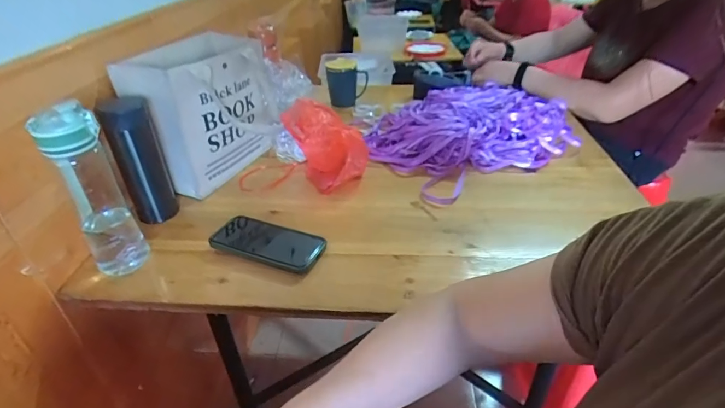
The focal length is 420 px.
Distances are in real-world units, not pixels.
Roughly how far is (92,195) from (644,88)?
47.33 inches

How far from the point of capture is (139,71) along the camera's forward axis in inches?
25.08

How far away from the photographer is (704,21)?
1.010m

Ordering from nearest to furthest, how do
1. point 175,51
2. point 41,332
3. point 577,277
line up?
point 577,277 → point 41,332 → point 175,51

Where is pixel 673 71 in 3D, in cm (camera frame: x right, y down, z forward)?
(75.9, -32.3, 101.1)

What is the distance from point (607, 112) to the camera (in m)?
1.050

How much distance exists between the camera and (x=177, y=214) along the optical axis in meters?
0.697

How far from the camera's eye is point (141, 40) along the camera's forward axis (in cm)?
138.6

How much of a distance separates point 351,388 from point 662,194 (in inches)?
55.94

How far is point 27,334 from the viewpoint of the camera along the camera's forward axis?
52.3cm

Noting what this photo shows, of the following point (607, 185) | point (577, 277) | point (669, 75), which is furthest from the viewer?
point (669, 75)

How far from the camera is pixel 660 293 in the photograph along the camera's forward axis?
0.229 meters

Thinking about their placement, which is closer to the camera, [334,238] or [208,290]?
[208,290]

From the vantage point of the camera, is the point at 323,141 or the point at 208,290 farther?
the point at 323,141

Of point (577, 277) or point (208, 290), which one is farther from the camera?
point (208, 290)

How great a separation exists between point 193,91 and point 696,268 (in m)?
0.682

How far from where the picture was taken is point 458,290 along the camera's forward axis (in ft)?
1.322

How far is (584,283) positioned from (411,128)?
23.73 inches

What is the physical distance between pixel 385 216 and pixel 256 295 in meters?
0.247

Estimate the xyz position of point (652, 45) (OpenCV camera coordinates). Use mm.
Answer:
(724, -396, 1036)

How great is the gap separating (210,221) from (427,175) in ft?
1.286

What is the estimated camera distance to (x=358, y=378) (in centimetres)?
34.3

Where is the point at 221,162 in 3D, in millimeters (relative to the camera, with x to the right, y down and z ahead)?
(-263, -78, 773)
